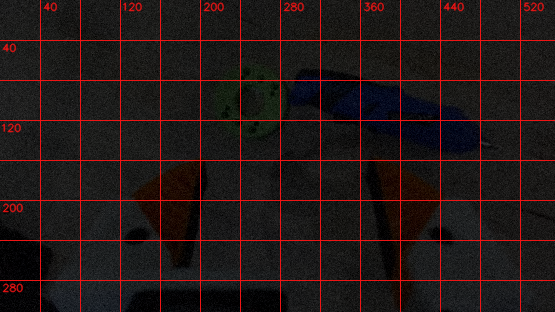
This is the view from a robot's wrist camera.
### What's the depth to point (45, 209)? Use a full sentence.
From the look of it, point (45, 209) is 44.6 cm from the camera.

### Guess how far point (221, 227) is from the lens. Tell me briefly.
Along the camera's viewing axis, point (221, 227) is 40.6 cm out.

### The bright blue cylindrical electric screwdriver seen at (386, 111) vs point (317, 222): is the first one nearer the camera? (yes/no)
yes

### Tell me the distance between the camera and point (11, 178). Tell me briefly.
Point (11, 178) sits 45.3 cm from the camera.

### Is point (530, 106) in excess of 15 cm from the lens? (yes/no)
yes

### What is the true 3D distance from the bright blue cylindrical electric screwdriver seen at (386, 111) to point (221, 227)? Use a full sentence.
Taking depth into account, the bright blue cylindrical electric screwdriver seen at (386, 111) and point (221, 227) are 24.4 cm apart.

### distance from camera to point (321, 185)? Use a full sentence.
The distance between the camera and point (321, 185) comes out to 38.4 cm.

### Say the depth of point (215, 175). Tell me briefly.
Point (215, 175) lies at roughly 40.5 cm from the camera.

